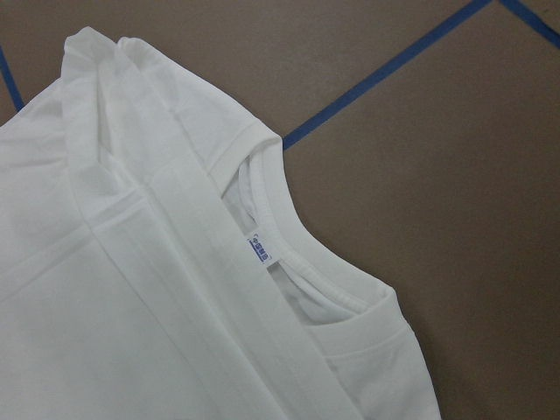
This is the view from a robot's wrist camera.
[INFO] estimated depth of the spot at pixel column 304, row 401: 26cm
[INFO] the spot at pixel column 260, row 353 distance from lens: 28cm
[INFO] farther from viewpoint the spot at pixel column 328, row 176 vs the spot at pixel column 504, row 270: The spot at pixel column 328, row 176
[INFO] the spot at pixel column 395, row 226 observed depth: 28cm
